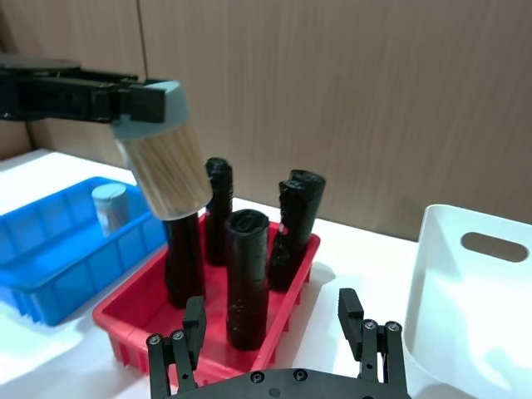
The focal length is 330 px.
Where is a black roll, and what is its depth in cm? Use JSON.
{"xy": [246, 224], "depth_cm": 30.8}
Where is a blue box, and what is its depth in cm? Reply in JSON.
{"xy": [52, 278], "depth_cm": 35.7}
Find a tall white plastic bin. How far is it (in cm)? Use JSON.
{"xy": [468, 326], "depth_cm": 42.1}
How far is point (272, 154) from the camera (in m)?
0.62
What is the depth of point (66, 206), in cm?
53.6
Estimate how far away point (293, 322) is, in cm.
41.3
